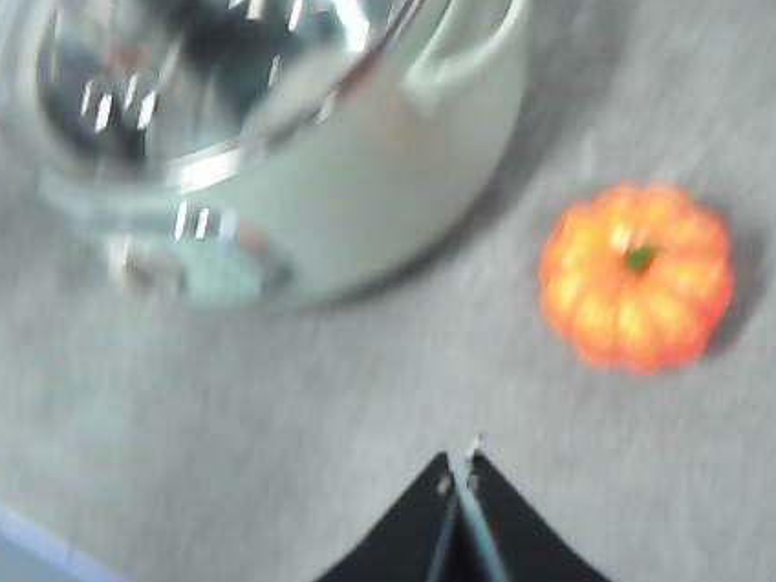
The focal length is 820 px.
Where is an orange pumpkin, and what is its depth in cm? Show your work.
Pixel: (634, 269)
Opposite edges: (540, 279), (732, 279)
Size in the image = 732 - 540 = 192 px
Real size ≈ 8.0 cm
Depth = focal length × real size / size in the image = 820 × 8.0 / 192 = 34.2 cm
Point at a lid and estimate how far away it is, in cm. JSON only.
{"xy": [182, 19], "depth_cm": 46.9}
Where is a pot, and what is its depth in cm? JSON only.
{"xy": [255, 77], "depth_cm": 49.8}
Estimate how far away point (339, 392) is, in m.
0.424
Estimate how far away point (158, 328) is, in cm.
47.8
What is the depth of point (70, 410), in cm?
47.4
